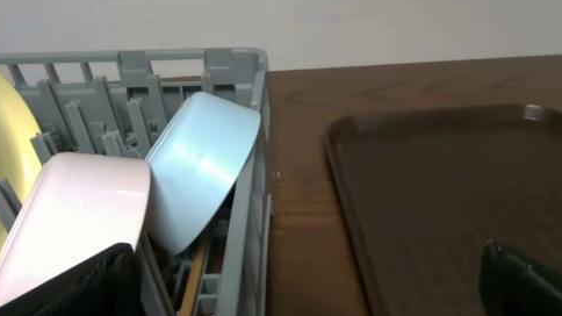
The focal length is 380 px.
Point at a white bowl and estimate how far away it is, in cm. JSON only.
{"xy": [199, 155], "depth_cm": 22.9}
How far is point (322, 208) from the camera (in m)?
0.344
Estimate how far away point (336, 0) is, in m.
0.571
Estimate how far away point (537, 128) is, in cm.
44.9
